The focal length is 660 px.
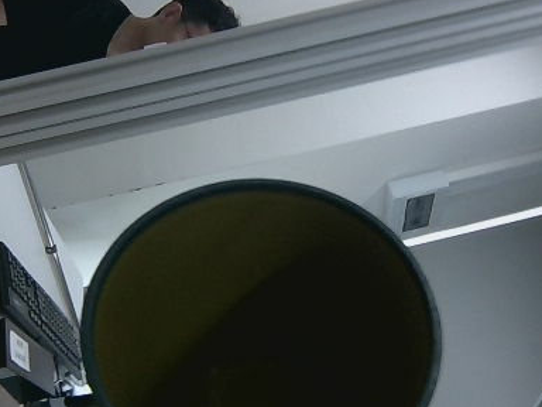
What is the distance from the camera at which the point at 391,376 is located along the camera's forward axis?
16.2 centimetres

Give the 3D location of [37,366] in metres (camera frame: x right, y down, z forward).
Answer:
(-0.408, 0.285, 1.125)

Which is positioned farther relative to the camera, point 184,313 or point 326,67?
point 326,67

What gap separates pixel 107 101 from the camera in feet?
1.638

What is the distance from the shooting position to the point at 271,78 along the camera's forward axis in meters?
0.514

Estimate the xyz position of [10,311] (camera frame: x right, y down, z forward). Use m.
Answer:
(-0.467, 0.194, 1.156)

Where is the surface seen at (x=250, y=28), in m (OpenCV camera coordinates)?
(-0.016, -0.131, 0.498)

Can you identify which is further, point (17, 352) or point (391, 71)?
point (17, 352)

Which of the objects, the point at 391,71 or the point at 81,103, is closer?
the point at 81,103

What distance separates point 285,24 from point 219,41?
0.051 meters

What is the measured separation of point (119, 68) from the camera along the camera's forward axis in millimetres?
492

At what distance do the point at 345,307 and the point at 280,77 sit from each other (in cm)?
36.7

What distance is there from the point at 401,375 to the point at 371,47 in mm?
392

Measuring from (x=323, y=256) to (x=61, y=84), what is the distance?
378 mm

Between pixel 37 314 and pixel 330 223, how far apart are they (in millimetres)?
1256

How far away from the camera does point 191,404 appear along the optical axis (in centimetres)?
19.5

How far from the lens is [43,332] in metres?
1.296

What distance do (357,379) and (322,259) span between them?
3.6 centimetres

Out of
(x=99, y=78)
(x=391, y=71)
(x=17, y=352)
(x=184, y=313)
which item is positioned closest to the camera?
(x=184, y=313)

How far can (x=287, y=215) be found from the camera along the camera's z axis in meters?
0.160

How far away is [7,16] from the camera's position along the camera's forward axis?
1554mm

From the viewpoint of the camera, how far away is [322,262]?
16.7 cm

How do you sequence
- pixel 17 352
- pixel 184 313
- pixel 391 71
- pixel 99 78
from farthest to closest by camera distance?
pixel 17 352, pixel 391 71, pixel 99 78, pixel 184 313
